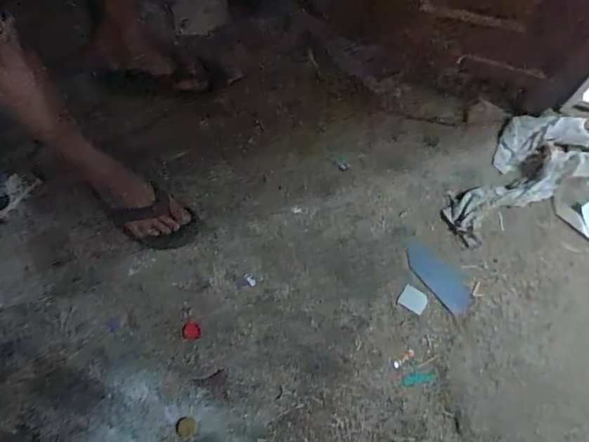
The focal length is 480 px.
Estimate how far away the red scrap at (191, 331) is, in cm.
94.0
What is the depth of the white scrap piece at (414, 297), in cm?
98.0
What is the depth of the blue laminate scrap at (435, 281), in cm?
100.3
